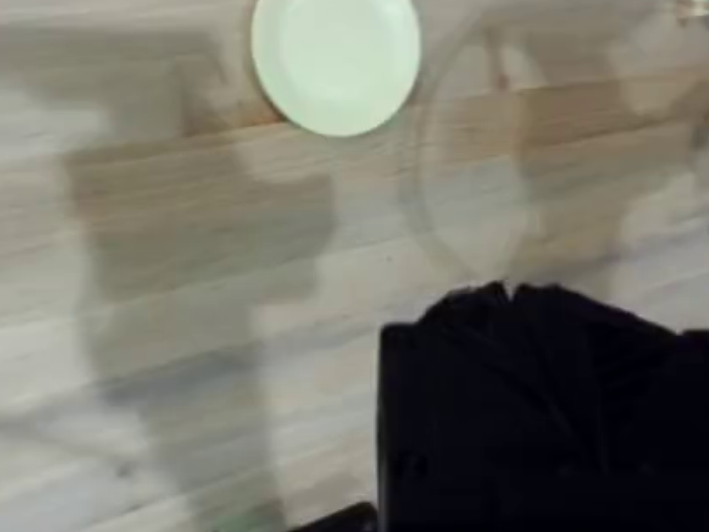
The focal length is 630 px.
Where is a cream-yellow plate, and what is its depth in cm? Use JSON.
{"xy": [332, 26], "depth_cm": 40.2}
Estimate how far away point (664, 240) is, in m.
0.57
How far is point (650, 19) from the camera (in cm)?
51.2
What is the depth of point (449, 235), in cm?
47.2
